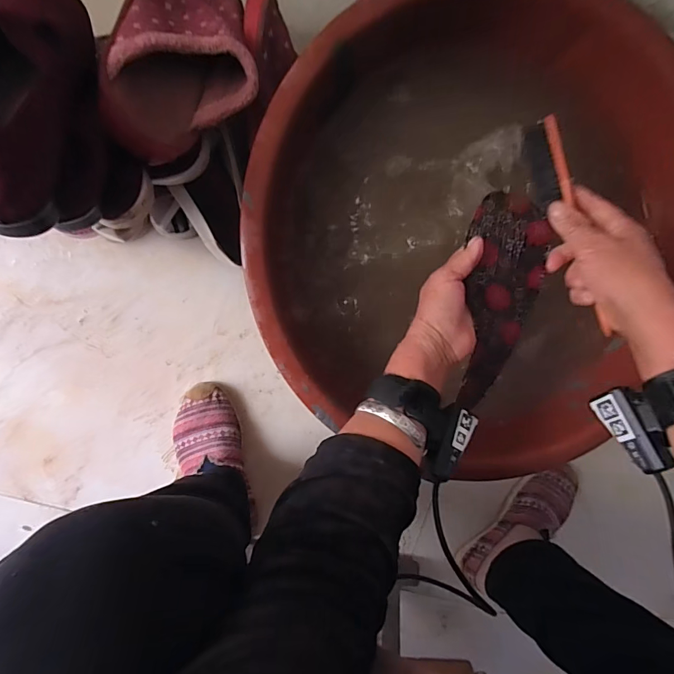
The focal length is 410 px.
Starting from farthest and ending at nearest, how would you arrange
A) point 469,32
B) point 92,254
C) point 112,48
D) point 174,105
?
point 92,254
point 469,32
point 174,105
point 112,48

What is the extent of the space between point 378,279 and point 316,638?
1.264ft

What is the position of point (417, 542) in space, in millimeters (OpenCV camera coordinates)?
(124, 320, 640)

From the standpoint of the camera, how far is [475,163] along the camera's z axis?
499mm

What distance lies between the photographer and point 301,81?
0.409 meters

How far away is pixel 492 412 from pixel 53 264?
23.56 inches

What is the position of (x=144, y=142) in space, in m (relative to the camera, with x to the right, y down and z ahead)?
(-0.178, -0.179, 0.382)

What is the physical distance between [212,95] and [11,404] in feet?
1.542

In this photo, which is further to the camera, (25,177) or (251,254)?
(251,254)

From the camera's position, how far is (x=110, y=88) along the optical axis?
36.8cm

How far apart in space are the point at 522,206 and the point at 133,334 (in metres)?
0.494

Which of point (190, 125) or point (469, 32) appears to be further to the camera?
point (469, 32)

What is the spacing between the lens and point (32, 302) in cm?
53.3

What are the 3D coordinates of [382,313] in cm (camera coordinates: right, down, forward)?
(5.5, -2.8, 51.5)

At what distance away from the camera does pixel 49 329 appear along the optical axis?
0.537 metres

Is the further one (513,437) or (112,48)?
(513,437)

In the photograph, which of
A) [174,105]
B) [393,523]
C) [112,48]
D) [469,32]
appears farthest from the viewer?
[469,32]

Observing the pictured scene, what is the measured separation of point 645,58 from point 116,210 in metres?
0.574

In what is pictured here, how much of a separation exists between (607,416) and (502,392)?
176mm

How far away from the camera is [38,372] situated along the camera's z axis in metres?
0.537

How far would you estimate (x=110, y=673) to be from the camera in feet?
0.553

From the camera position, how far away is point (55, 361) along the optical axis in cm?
54.1

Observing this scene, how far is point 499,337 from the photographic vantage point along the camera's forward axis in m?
0.422
